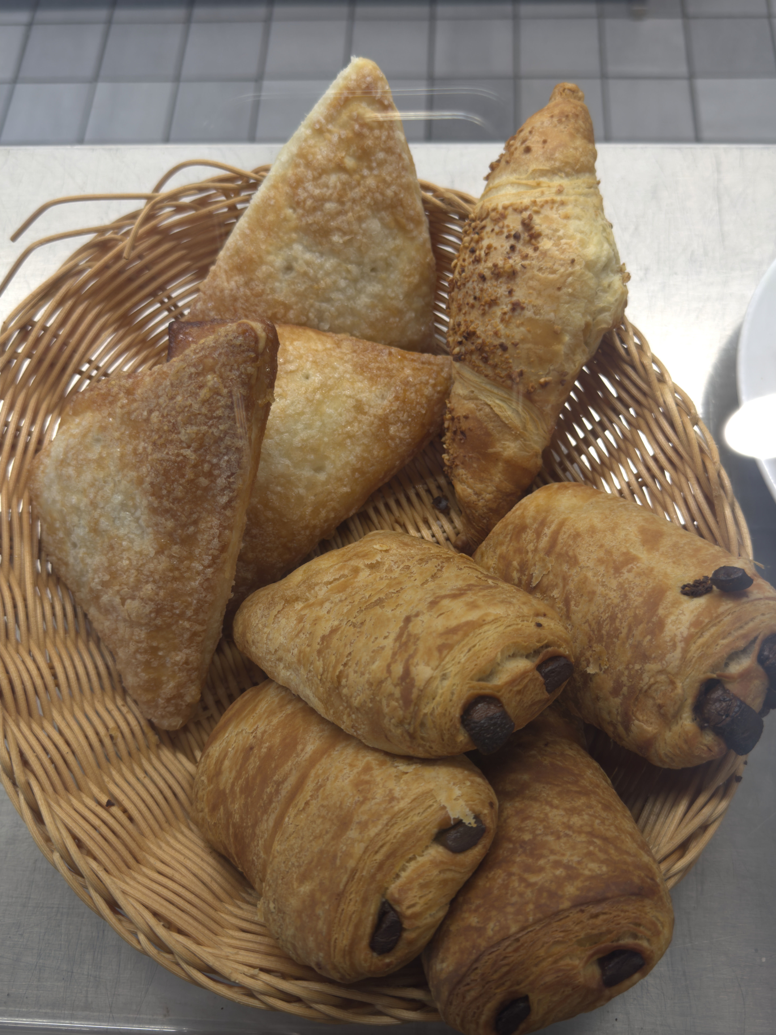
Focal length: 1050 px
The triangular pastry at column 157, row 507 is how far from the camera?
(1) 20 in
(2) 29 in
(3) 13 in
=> (3)
